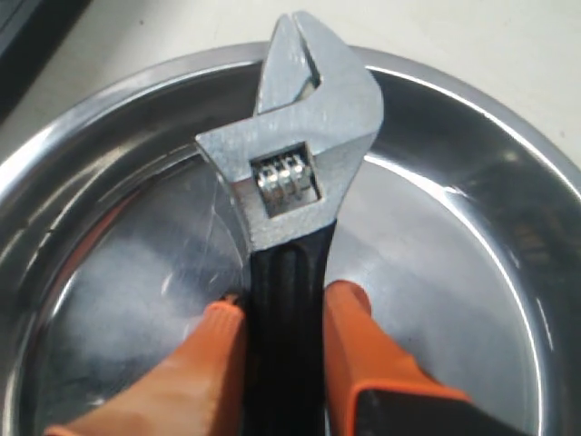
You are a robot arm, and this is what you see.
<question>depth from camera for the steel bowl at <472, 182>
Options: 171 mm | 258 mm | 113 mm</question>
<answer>171 mm</answer>
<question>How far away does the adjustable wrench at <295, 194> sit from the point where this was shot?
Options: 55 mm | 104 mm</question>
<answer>104 mm</answer>
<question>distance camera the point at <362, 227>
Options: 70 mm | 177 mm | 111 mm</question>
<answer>177 mm</answer>
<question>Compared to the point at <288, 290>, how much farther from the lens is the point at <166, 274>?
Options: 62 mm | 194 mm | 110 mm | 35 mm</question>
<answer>62 mm</answer>
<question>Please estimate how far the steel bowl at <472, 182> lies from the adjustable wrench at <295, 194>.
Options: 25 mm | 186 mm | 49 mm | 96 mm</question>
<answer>96 mm</answer>
